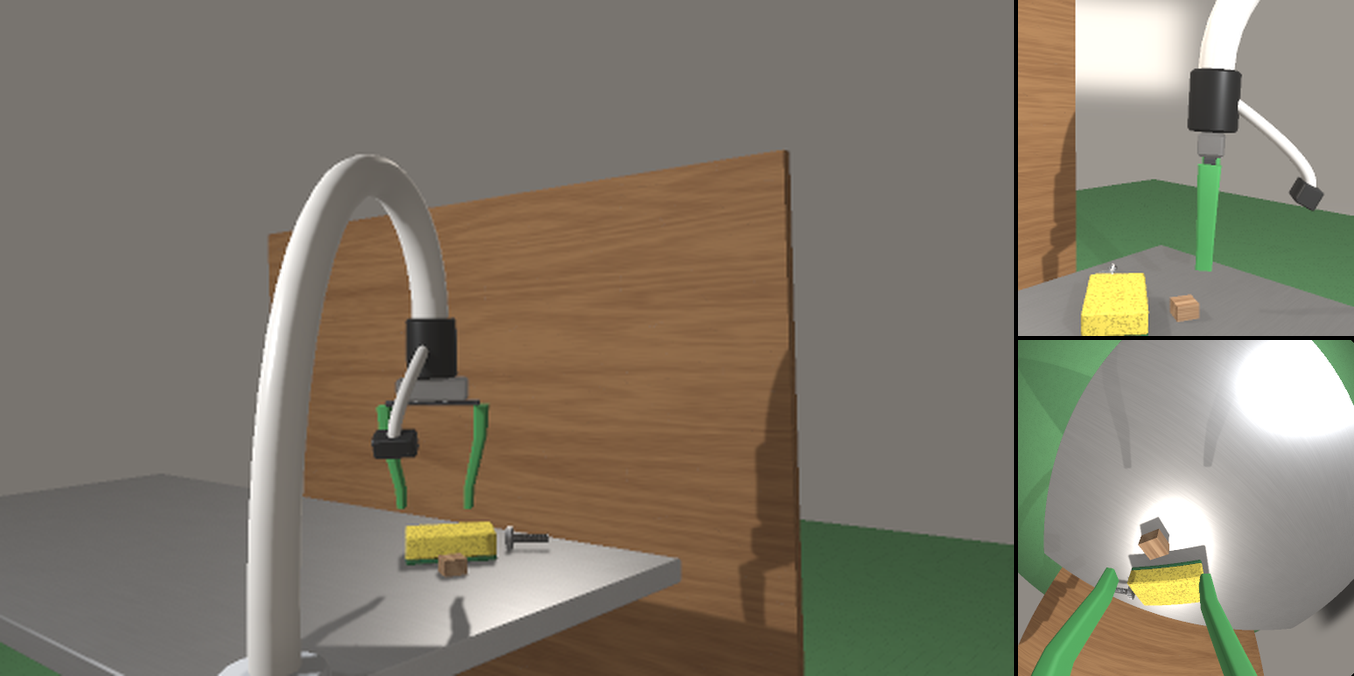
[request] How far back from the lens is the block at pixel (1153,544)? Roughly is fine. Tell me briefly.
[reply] Depth: 18 cm.
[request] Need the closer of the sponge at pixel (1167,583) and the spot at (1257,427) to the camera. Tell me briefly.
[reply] It looks like the spot at (1257,427) is nearer.
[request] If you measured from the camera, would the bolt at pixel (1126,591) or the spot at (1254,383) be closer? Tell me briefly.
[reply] The spot at (1254,383), it seems.
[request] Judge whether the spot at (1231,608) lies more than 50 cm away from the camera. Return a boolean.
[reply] False
